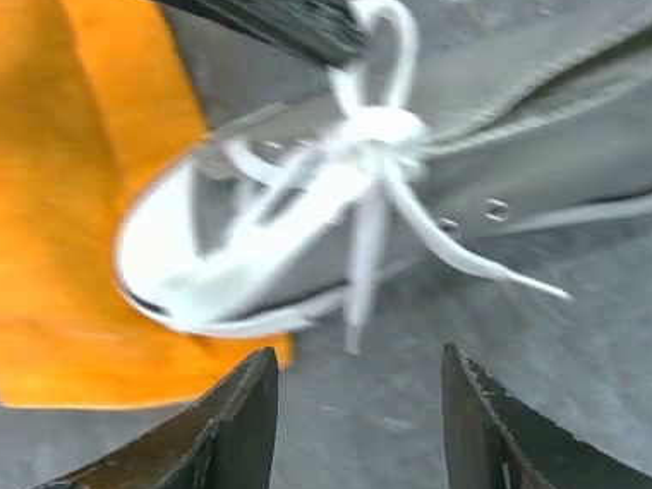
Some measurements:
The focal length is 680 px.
Work out how far the gripper fingertips are from the shoe seen at column 621, row 110. Give it in inches. Round it.

4 inches.

